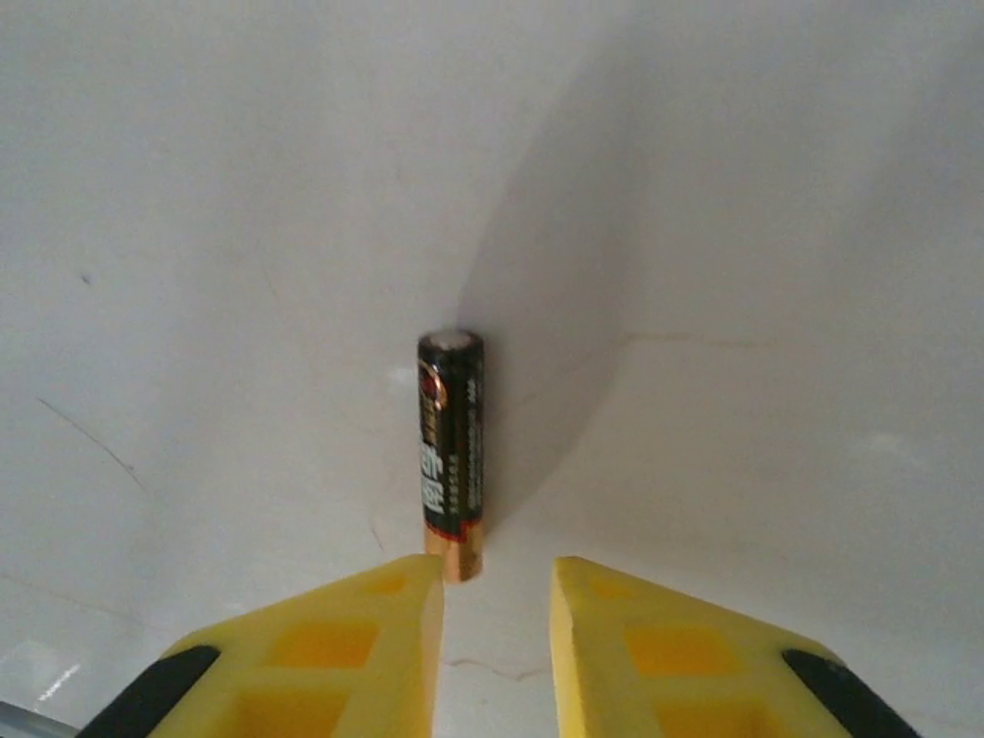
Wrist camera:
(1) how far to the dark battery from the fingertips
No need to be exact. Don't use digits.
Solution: two centimetres
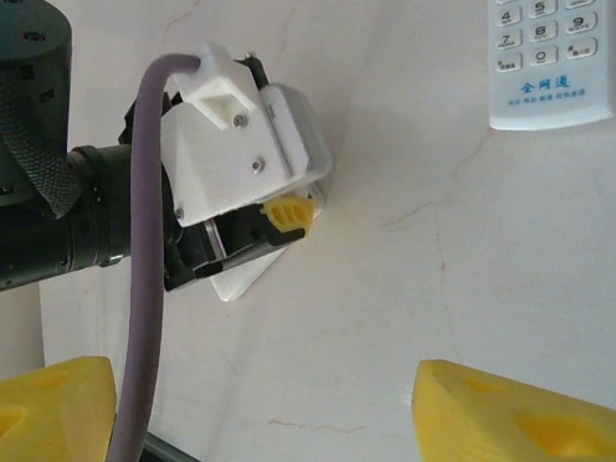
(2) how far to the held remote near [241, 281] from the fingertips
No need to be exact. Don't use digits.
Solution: twenty-nine centimetres
